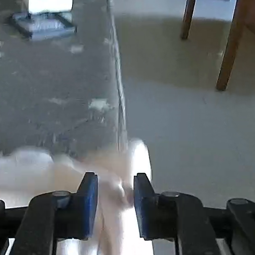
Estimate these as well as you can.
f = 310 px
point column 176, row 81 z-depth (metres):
1.73
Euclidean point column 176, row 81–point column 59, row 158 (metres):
1.54
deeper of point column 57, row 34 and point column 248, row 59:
point column 248, row 59
